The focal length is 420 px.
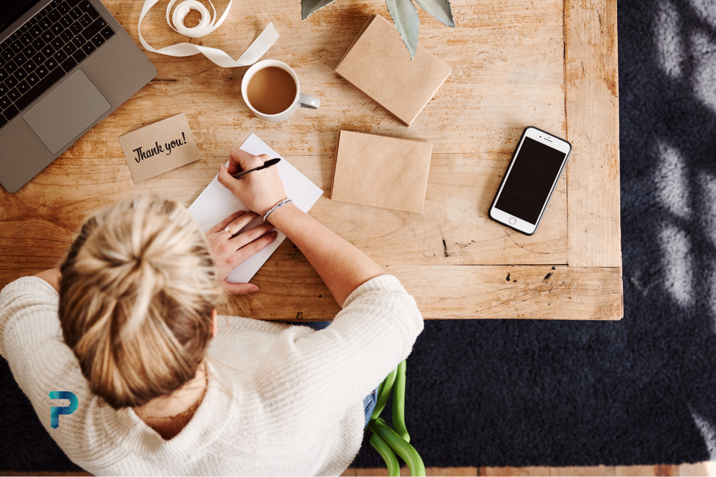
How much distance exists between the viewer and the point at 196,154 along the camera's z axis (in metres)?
0.84

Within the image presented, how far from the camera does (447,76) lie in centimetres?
83

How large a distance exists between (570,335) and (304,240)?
44.3 inches

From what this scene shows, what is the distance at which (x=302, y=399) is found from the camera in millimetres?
623

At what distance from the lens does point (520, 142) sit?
0.83m

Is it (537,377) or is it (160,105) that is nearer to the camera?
(160,105)

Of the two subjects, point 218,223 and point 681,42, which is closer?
point 218,223

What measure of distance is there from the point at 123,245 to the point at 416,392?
1195mm

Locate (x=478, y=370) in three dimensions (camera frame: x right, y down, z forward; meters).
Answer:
(0.42, 0.46, 1.44)

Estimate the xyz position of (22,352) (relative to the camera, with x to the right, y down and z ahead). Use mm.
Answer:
(-570, 194, 708)

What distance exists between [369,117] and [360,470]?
1.20 meters

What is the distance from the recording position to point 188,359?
514 mm

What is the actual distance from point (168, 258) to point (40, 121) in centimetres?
60

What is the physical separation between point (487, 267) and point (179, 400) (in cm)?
59

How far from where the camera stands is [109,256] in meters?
0.47

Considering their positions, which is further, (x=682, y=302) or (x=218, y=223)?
(x=682, y=302)

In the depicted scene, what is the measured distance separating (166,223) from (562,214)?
0.72 m

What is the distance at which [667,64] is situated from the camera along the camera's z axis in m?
1.50

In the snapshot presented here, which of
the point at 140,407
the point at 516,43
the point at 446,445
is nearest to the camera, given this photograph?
the point at 140,407

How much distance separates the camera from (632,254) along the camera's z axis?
148cm

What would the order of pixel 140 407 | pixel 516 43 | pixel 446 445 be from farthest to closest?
pixel 446 445, pixel 516 43, pixel 140 407

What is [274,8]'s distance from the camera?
2.79ft

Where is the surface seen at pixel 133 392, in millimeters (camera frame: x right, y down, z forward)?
(-267, 183, 496)
